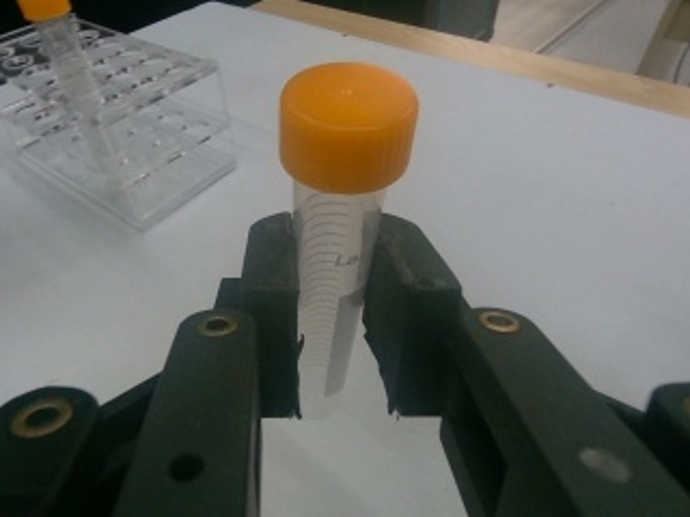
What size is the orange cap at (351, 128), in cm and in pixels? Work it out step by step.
True size ≈ 1.7 cm
Opposite edges: (281, 128), (412, 128)
Apparent size = 412 - 281 = 131 px
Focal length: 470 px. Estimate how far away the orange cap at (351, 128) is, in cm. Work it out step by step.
Depth = focal length * true size / apparent size = 470 * 1.7 / 131 = 6.1 cm
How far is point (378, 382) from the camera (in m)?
0.198
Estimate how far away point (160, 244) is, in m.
0.267
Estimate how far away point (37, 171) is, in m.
0.328
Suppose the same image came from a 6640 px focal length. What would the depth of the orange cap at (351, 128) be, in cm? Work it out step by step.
Depth = focal length * true size / apparent size = 6640 * 1.7 / 131 = 86.2 cm
